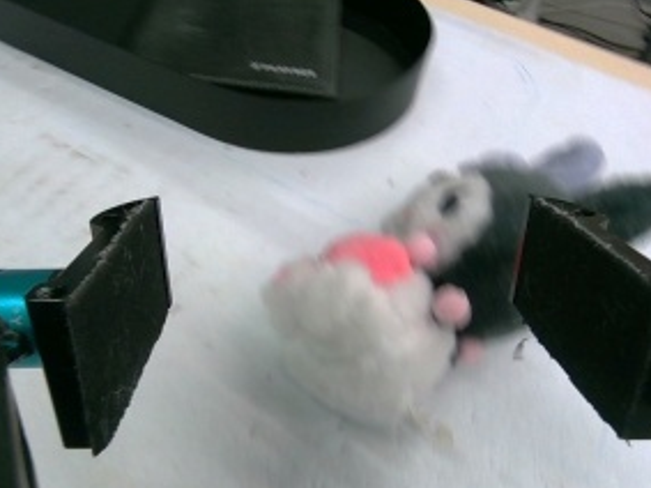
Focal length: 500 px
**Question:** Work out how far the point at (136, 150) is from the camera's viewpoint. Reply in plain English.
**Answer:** By my estimate, the point at (136, 150) is 8.8 in from the camera.

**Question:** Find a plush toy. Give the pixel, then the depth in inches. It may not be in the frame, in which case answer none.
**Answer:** (412, 291), 5.5 in

